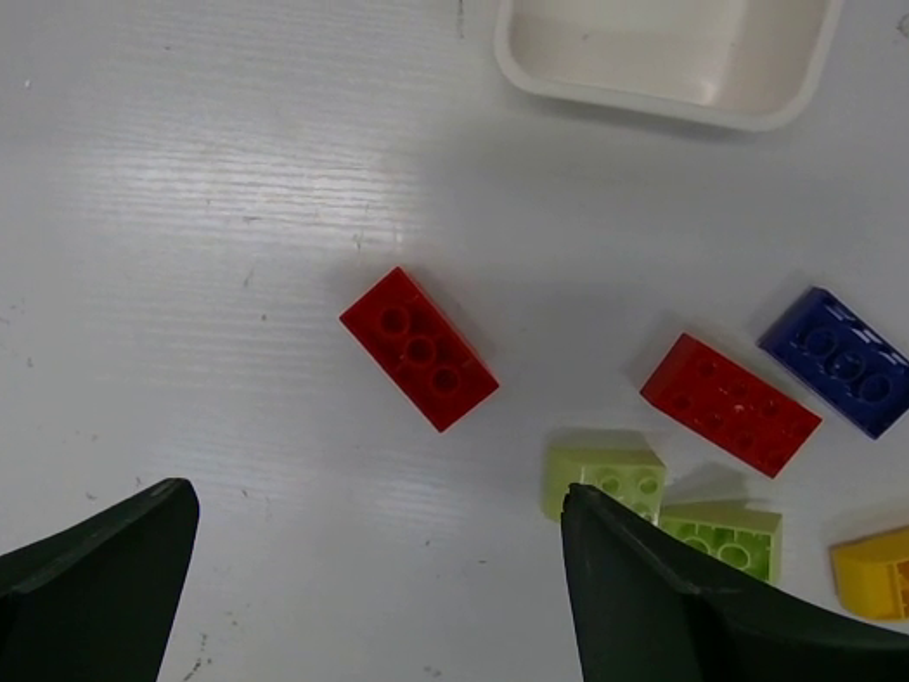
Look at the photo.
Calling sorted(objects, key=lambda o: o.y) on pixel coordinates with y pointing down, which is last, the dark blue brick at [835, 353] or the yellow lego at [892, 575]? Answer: the yellow lego
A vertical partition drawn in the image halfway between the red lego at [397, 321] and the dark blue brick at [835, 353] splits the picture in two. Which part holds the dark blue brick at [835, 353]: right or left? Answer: right
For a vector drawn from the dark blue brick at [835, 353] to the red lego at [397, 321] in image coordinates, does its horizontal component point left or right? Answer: left
